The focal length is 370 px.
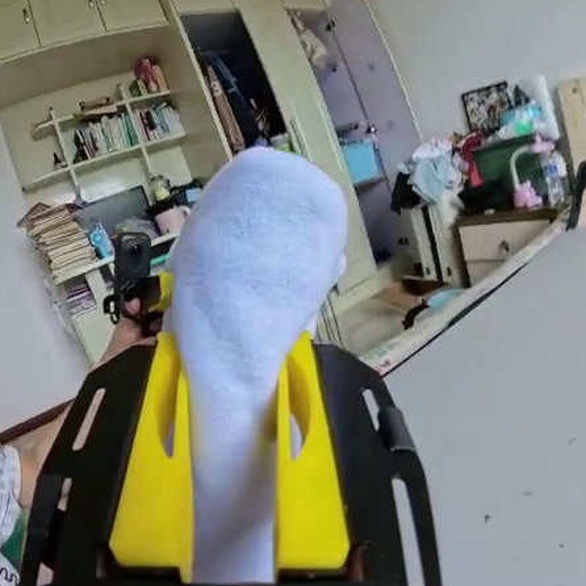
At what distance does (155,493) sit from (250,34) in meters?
2.882

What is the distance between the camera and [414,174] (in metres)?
2.041

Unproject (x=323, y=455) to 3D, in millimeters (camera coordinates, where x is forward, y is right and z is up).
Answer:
(74, 7, -34)

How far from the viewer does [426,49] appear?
222.8 cm

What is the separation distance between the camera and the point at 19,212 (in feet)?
6.764

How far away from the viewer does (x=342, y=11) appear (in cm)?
256.6

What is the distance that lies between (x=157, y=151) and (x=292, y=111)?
1022mm

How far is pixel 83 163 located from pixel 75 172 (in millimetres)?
126

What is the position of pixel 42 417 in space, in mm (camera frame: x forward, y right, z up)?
(2127, -1786, -869)

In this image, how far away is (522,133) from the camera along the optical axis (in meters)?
1.642

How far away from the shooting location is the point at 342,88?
2.907m

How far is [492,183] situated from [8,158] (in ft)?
10.054

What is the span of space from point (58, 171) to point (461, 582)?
272.0 centimetres

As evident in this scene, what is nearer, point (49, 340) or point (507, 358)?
point (507, 358)

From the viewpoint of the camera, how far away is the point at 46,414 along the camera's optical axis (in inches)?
84.47

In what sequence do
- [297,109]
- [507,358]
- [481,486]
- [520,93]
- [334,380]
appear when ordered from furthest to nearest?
[297,109] > [520,93] > [507,358] > [481,486] > [334,380]

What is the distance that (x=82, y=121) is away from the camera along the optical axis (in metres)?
2.185

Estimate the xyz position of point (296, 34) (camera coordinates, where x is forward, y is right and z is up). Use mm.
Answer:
(2448, 93, 1954)

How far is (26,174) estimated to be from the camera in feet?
6.820

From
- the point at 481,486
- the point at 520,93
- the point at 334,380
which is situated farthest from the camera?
the point at 520,93

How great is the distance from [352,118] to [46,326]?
114.23 inches

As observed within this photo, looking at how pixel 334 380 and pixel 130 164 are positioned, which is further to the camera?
pixel 130 164
